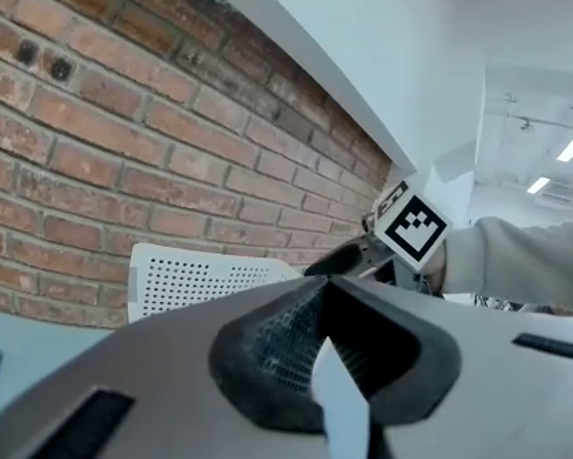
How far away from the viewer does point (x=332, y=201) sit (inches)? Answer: About 26.9 in from the camera.
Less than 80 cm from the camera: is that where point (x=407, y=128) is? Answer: Yes.
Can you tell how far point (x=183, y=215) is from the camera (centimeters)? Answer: It's about 40.8 cm away.
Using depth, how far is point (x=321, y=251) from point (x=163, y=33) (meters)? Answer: It's about 0.729 m.
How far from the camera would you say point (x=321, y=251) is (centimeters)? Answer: Maybe 74.6 cm.
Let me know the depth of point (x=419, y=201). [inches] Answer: About 7.1 in.
